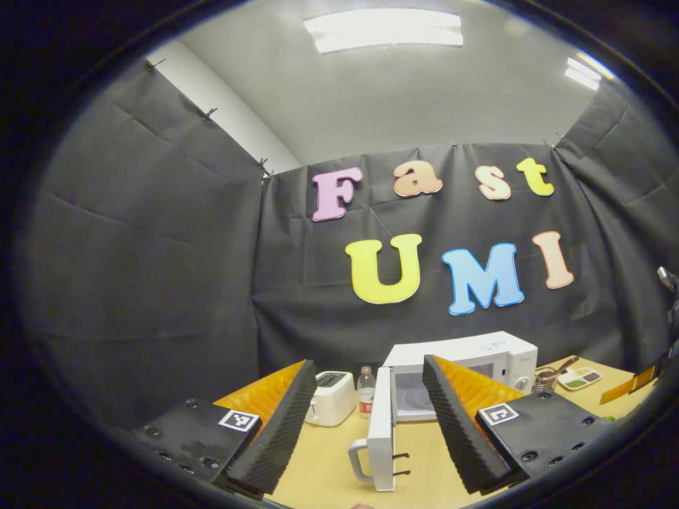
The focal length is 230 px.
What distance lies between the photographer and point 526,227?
2.705ft

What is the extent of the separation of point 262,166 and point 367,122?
1.596 metres

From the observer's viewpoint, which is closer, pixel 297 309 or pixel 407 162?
pixel 297 309

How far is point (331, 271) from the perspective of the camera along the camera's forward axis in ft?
3.377

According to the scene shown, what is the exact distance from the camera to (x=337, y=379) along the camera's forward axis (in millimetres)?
659

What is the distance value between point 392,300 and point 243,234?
818 millimetres

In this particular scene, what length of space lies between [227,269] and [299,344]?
0.506 metres

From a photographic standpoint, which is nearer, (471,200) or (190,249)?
(190,249)

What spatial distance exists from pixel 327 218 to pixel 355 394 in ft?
3.137

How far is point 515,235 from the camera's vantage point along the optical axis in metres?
0.837

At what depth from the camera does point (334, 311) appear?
955 millimetres

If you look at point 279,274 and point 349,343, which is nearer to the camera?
point 349,343

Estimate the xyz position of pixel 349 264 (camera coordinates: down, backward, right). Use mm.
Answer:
(53, -1018, 46)

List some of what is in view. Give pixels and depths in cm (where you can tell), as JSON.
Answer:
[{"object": "clear bottle", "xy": [366, 392]}, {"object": "wire rack", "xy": [545, 379]}, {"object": "microwave", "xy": [478, 353], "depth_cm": 48.2}, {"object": "white toaster", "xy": [331, 397], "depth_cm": 55.0}, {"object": "small divided dish", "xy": [580, 378]}, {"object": "pale loop handle", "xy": [356, 461]}]

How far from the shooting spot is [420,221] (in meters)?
1.002

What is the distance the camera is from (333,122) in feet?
7.469

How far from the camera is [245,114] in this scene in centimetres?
185.5

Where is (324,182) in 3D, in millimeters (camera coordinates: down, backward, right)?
(-484, -1272, -98)
